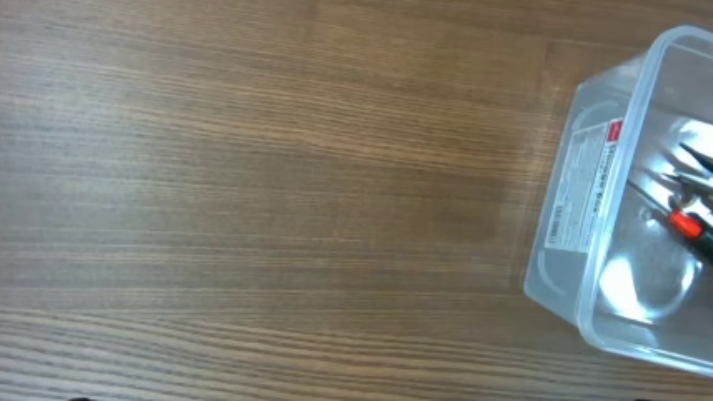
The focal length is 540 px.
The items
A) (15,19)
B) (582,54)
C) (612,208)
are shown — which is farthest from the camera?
(582,54)

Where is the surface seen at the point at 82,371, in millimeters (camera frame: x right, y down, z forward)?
(-178, 112, 346)

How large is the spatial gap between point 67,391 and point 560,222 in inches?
13.34

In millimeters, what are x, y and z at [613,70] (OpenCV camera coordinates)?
(158, -80, 334)

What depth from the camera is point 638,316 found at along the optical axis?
1.320 feet

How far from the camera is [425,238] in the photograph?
0.377 m

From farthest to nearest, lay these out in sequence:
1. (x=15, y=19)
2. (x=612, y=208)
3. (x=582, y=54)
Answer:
(x=582, y=54), (x=15, y=19), (x=612, y=208)

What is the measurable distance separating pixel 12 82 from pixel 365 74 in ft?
0.720

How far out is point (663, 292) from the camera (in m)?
0.405

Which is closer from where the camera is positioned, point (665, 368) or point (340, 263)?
point (340, 263)

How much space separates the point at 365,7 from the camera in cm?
36.8

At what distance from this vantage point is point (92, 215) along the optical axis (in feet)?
1.133

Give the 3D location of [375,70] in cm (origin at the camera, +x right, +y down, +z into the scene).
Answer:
(1.3, -8.7, 36.9)

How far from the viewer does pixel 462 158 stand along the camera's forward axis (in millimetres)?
379

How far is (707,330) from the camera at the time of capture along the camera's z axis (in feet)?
1.350

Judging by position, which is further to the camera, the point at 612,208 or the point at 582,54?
the point at 582,54

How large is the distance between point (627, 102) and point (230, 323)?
0.277 m

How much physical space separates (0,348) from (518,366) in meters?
0.350

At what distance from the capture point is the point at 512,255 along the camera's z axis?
0.386 metres

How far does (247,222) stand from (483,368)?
19.9 cm

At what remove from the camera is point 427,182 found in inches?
14.80

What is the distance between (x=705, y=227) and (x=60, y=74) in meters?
0.456

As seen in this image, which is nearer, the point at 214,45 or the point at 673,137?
the point at 214,45
